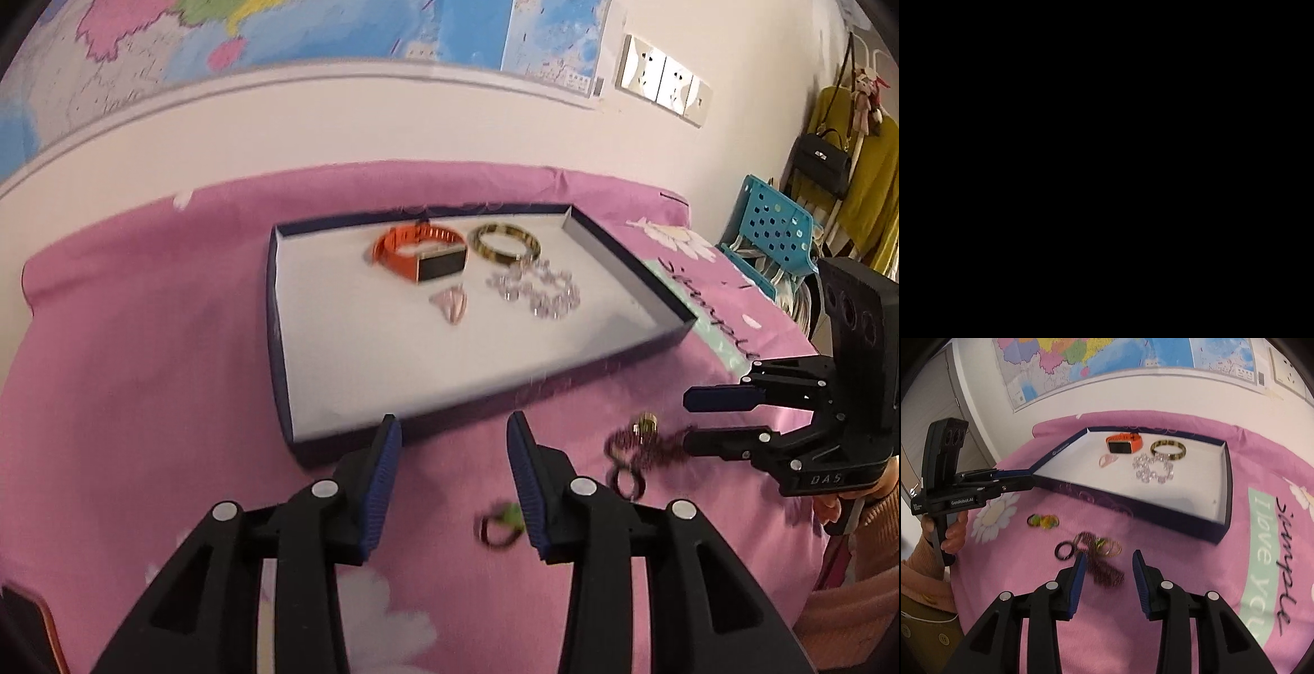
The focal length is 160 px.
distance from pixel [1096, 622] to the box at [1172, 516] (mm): 111
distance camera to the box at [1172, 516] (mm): 133
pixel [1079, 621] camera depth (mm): 111
